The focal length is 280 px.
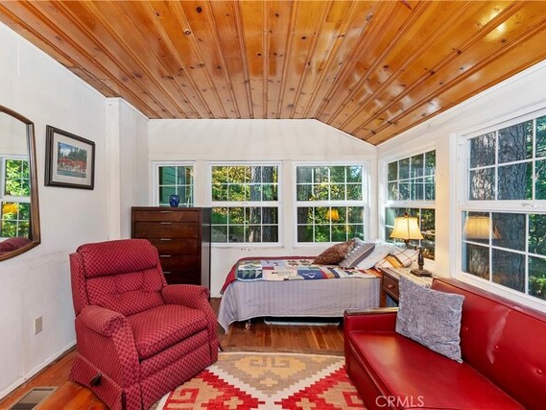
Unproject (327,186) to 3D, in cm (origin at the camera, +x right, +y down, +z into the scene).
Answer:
(77, -26, 396)

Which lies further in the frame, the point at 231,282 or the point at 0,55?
the point at 231,282

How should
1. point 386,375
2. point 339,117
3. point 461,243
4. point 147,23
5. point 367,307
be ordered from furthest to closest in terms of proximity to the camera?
point 339,117, point 367,307, point 461,243, point 147,23, point 386,375

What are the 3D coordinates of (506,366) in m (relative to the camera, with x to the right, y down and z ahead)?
(1.10, 0.76, 1.32)

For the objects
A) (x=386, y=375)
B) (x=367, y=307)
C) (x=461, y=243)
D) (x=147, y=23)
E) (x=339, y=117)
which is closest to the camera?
(x=386, y=375)

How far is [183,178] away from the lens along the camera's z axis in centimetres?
392

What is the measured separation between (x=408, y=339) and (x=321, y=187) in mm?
2450

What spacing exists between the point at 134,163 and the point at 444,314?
3405 mm

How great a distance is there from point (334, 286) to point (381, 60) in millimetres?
2003

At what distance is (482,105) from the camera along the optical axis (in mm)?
2034

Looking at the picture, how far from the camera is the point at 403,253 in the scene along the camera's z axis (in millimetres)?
2910

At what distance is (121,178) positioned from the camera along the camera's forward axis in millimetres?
3020

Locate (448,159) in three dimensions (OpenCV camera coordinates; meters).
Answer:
(1.51, -0.39, 2.40)

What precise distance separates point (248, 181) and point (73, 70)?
7.35 feet

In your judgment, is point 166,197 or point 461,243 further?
point 166,197

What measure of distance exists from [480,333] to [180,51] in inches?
102

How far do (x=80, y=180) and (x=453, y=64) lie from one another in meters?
3.08

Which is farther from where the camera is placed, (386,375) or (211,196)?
(211,196)

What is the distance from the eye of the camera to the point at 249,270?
2.97 m

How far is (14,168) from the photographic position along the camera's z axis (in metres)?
1.87

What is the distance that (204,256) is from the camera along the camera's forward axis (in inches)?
133

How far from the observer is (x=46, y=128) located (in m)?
2.14

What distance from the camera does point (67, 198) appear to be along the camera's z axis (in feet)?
7.72
